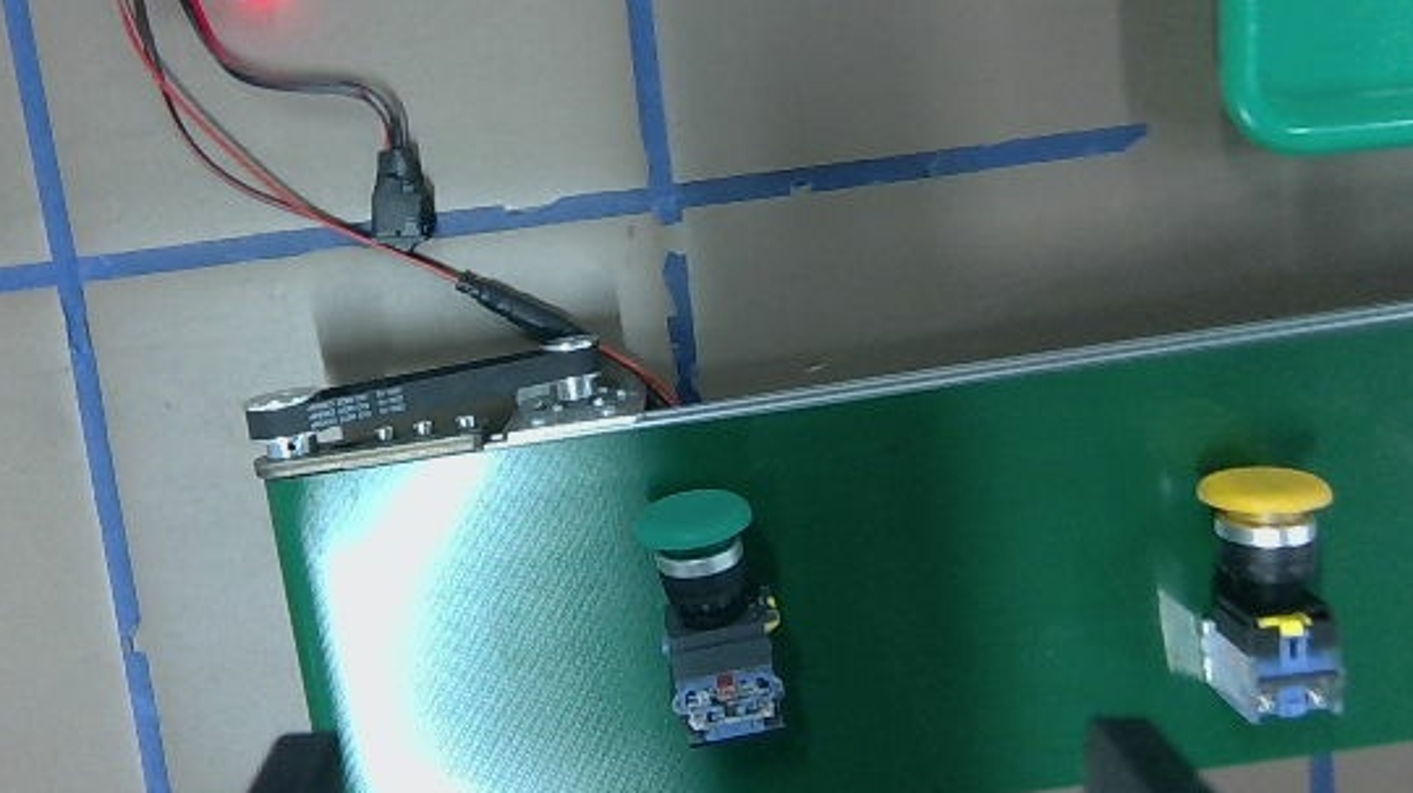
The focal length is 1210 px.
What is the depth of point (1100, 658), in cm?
41.4
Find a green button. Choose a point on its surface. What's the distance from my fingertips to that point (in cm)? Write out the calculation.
Where the fingertips would meet: at (703, 751), depth ~ 16.0 cm
Green button: at (697, 519), depth ~ 39.9 cm
Ahead = object depth - fingertip depth = 39.9 - 16.0 = 23.9 cm
Right of the fingertips ~ 1.7 cm
Down from the fingertips ~ 0.9 cm
Straight-line distance = sqrt(ahead**2 + right**2 + down**2) = sqrt(23.9**2 + 1.7**2 + 0.9**2) = 24.0 cm
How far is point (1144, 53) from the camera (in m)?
0.461
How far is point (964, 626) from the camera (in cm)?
41.4
